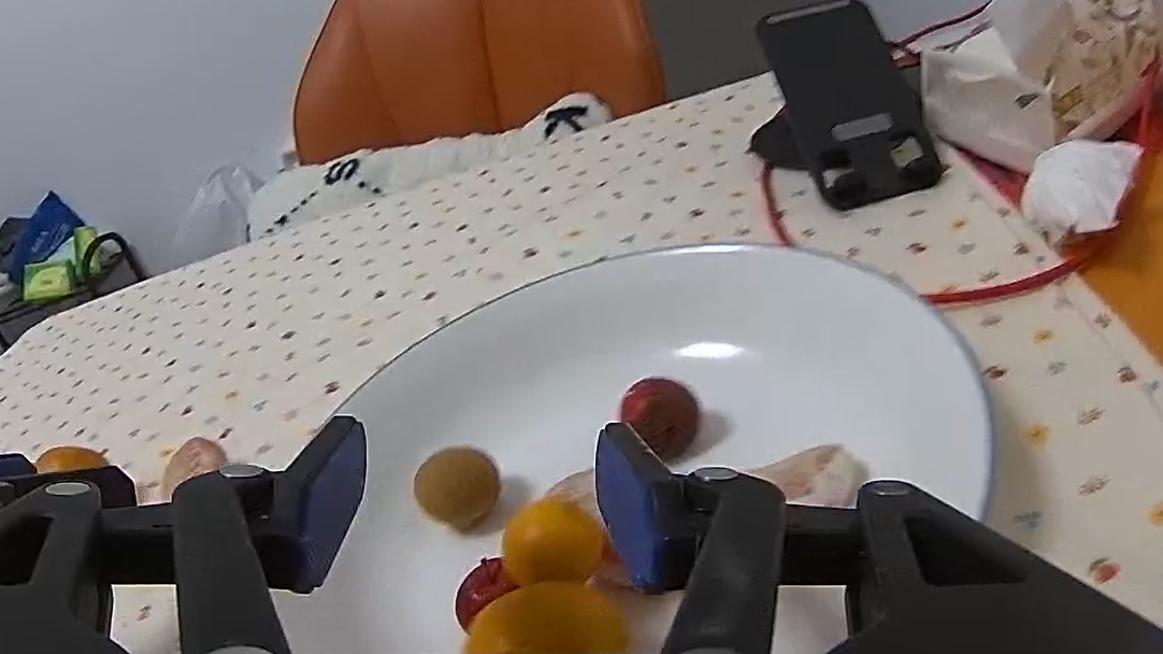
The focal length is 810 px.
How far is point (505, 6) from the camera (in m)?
0.85
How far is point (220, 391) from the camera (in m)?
0.41
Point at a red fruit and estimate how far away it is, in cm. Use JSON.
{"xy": [659, 410], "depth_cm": 23.4}
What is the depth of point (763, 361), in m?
0.25
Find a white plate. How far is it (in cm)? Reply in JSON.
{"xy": [797, 347], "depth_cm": 24.5}
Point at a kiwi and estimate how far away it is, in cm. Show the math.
Position in the image: (456, 487)
Edge pixels: (420, 466), (494, 504)
Apparent size = sqrt((494 - 420)^2 + (504 - 466)^2) = 83 px
Actual size: about 2.6 cm
Distance from the camera = focal length * actual size / apparent size = 810 * 2.6 / 83 = 25.4 cm
